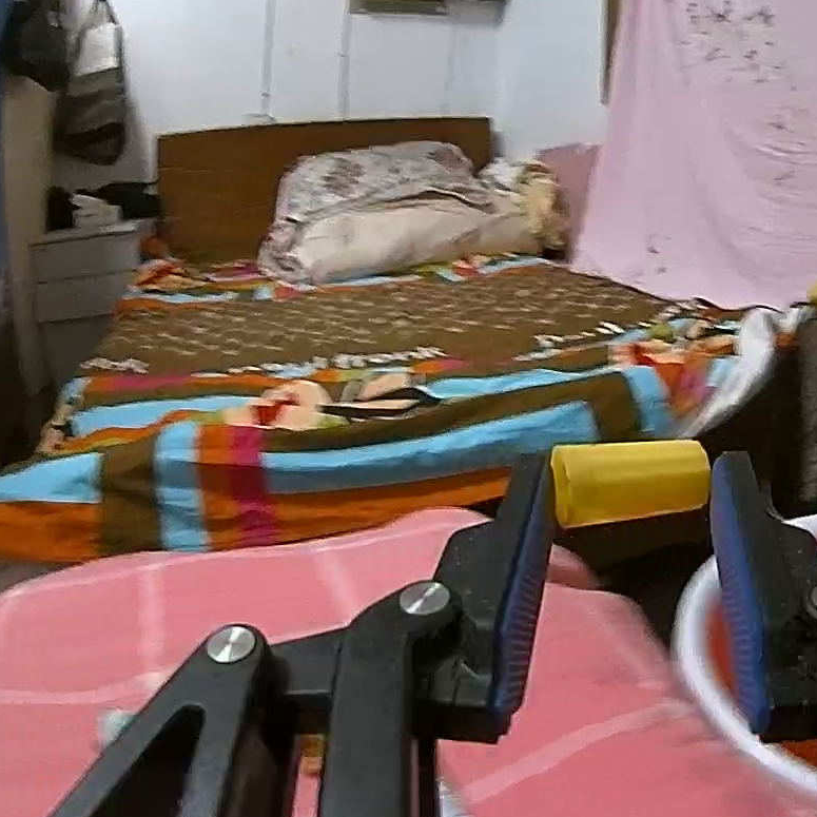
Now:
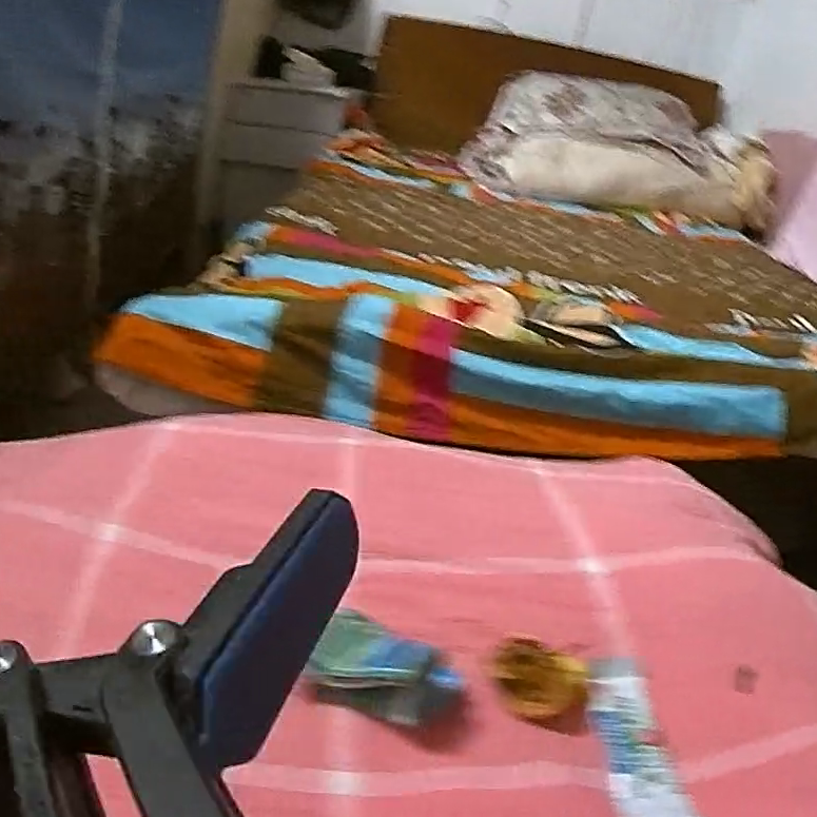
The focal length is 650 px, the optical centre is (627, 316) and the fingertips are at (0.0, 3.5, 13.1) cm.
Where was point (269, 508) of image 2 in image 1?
[97, 642]
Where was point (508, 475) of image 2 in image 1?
[289, 560]
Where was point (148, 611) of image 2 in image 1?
[21, 757]
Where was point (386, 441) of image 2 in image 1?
[190, 557]
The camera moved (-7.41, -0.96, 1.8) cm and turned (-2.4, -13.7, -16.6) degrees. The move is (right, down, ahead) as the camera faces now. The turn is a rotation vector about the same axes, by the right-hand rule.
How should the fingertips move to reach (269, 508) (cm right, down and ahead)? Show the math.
Same point in image 1: (97, 642)
Lens distortion: too large to triangulate
Depth ≈ 25.0 cm
Right of the camera ≈ -16.0 cm
Down from the camera ≈ 8.6 cm
From the fingertips = (right, down, depth) - fingertips = (-16.0, 8.6, 25.0) - (0.0, 3.5, 13.1) = (-16.0, 5.1, 11.9) cm
Between the fingers? no
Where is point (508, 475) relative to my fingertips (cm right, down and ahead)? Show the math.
Same point in image 1: (289, 560)
Lens distortion: too large to triangulate
Depth ≈ 32.6 cm
Right of the camera ≈ -6.1 cm
Down from the camera ≈ 8.3 cm
From the fingertips = (right, down, depth) - fingertips = (-6.1, 8.3, 32.6) - (0.0, 3.5, 13.1) = (-6.1, 4.8, 19.5) cm
Between the fingers? no
